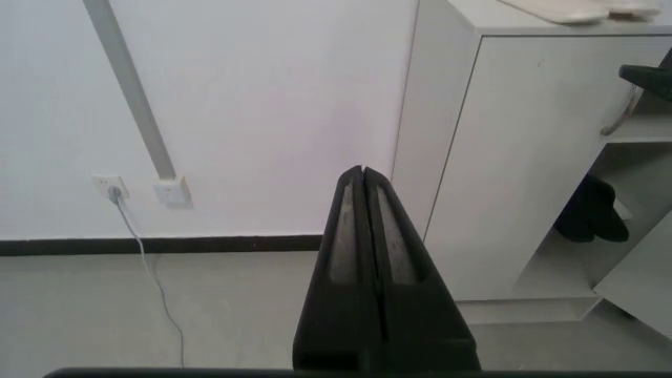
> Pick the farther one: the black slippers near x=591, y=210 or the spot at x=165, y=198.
spot at x=165, y=198
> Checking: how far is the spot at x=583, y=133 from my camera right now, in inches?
21.5
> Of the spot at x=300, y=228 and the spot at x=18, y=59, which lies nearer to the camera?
spot at x=18, y=59
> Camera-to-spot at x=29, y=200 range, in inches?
36.7
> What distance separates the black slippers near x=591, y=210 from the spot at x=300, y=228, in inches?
30.0
